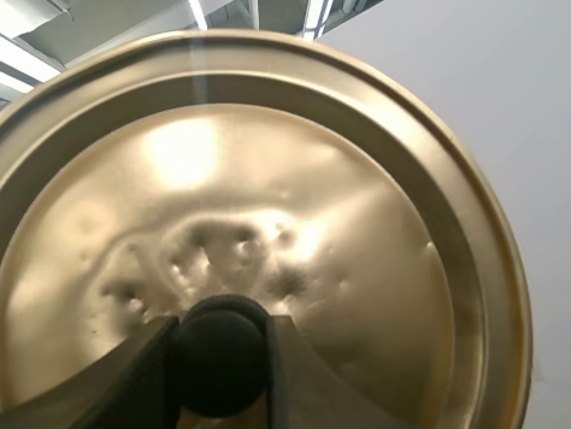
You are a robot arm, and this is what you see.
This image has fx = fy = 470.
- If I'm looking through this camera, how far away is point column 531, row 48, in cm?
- 47.6 centimetres.
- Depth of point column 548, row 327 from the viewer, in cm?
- 43.6 centimetres.
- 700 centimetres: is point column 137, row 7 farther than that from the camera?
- No.
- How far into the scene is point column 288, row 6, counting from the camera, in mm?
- 3890 millimetres.
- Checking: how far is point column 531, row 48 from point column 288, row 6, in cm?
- 375.8 centimetres.
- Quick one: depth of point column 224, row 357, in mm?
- 116 millimetres.
